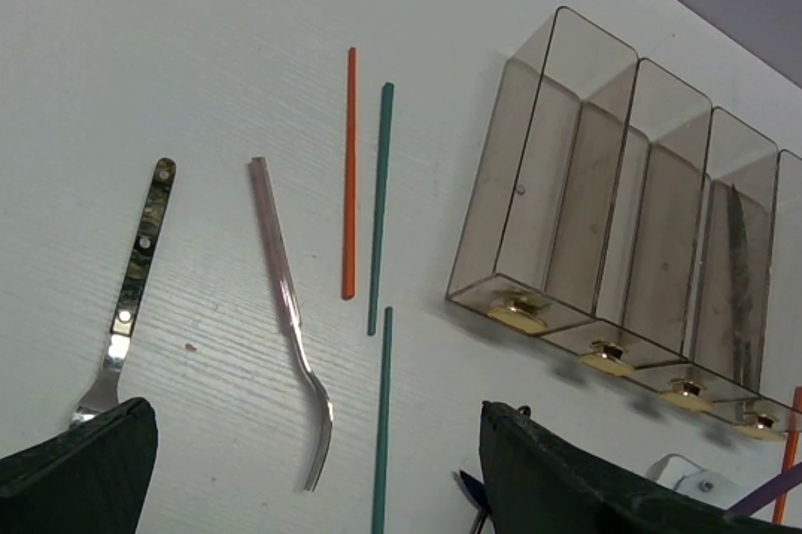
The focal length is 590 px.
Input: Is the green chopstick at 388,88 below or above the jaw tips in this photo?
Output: Above.
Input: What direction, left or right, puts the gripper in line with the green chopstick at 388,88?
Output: Right.
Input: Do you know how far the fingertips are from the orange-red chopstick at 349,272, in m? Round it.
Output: 0.25 m.
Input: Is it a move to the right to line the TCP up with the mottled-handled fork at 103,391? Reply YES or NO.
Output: NO.
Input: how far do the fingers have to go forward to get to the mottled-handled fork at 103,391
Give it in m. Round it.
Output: 0.11 m.
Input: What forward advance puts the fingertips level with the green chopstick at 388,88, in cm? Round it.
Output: 34 cm.
